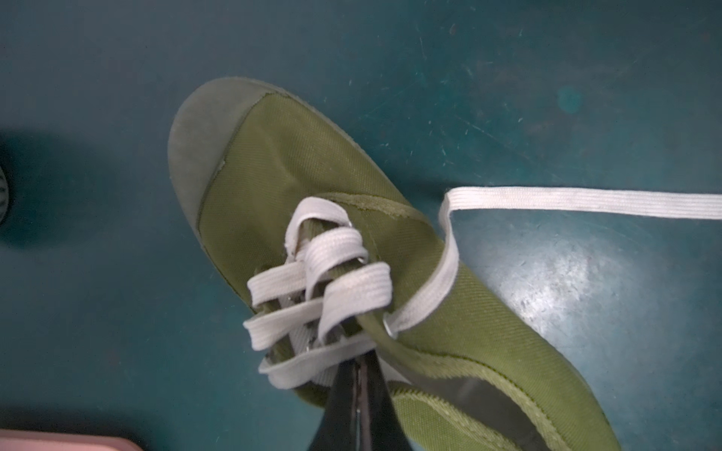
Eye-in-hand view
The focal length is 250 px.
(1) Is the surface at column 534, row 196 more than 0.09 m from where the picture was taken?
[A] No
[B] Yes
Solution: [B] Yes
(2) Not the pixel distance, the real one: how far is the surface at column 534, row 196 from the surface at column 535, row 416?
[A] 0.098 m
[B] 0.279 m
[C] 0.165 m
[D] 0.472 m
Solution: [A] 0.098 m
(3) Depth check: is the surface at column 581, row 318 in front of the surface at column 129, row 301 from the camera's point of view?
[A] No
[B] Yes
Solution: [B] Yes
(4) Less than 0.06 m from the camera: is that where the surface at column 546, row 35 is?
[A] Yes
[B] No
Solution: [B] No
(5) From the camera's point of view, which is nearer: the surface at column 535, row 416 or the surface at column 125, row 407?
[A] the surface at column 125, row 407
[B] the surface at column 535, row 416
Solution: [B] the surface at column 535, row 416
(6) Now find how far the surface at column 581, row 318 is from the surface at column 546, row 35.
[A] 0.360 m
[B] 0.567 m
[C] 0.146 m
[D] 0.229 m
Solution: [C] 0.146 m
